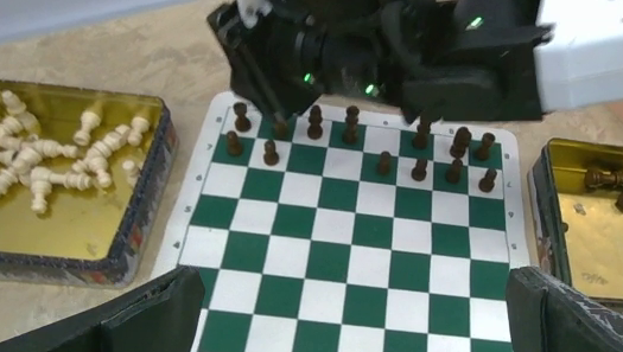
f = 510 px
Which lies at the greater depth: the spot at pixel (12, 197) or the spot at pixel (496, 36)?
the spot at pixel (12, 197)
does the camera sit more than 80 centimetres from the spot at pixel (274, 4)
no
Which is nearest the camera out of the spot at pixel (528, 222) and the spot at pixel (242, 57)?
the spot at pixel (242, 57)
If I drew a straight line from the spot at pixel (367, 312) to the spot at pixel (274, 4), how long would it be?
25.6 centimetres
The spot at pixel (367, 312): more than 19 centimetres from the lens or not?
yes
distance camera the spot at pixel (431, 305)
43.4 centimetres
